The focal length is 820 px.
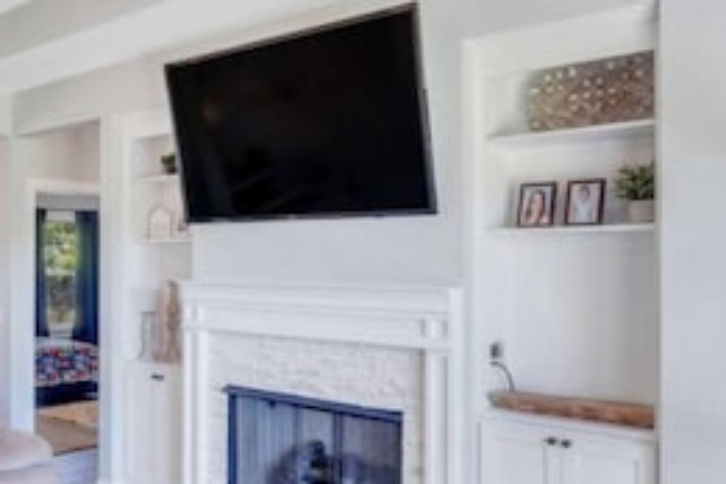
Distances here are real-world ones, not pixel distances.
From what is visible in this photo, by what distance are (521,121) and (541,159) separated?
0.59ft

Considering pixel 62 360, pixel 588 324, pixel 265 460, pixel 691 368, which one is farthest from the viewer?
pixel 62 360

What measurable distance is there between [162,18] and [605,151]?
2002 millimetres

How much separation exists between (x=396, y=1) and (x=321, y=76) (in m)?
0.44

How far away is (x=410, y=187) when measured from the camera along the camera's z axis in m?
3.45

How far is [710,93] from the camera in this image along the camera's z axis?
2.95 metres

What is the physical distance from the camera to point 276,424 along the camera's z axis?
4130mm

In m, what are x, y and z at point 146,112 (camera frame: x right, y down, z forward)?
(-1.24, -0.74, 4.54)

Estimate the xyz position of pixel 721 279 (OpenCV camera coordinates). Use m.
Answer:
(1.10, 0.12, 2.93)

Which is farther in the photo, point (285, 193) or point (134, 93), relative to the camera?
point (134, 93)

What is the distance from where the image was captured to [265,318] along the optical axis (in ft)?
13.0

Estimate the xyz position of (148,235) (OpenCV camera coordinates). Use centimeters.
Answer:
(-129, -4, 479)

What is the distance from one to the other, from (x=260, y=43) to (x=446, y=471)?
6.38 ft

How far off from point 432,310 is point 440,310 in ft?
0.12

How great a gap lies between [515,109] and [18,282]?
3513 millimetres

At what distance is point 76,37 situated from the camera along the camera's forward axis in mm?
4029

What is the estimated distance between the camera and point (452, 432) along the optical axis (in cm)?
343

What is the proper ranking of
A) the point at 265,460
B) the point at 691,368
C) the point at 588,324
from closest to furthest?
the point at 691,368 < the point at 588,324 < the point at 265,460

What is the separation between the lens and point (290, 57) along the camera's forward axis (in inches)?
139

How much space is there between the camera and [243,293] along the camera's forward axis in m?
4.02

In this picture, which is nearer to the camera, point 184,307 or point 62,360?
point 184,307

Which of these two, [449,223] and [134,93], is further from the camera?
[134,93]

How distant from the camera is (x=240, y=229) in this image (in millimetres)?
4132
